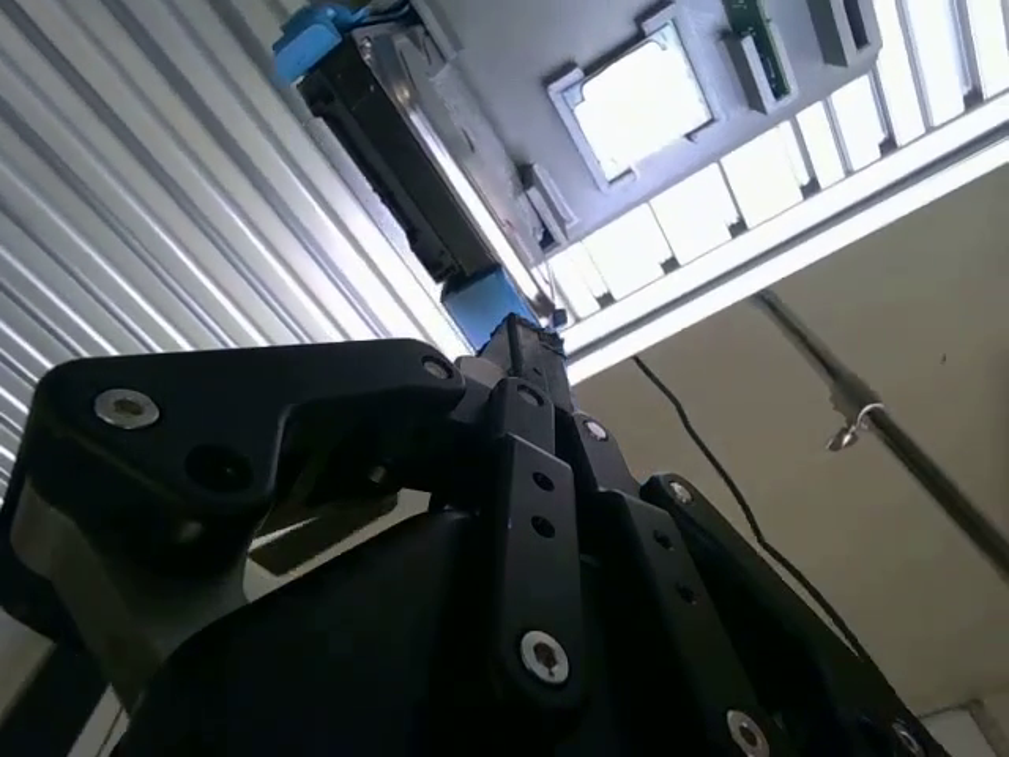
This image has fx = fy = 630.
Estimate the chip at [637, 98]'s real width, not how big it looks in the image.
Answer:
about 0.052 m
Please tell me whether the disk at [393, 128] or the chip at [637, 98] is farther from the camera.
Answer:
the chip
